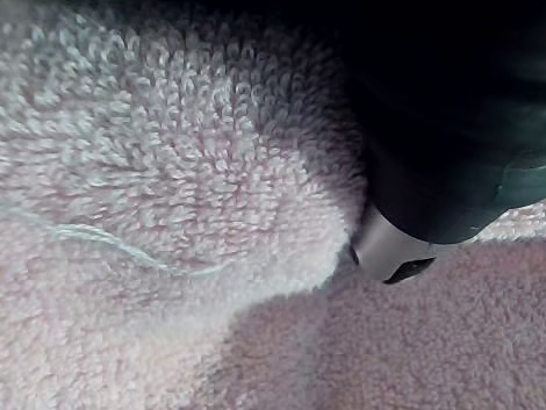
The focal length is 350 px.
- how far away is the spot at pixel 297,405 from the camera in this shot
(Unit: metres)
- About 0.097 metres
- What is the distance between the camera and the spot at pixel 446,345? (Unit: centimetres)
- About 9.5 centimetres
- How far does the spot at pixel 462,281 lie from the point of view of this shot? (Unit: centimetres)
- About 9.9 centimetres
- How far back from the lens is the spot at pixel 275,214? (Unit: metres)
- About 0.072 metres
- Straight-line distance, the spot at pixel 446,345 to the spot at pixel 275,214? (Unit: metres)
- About 0.064 metres
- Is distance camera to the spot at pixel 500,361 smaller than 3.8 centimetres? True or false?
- False
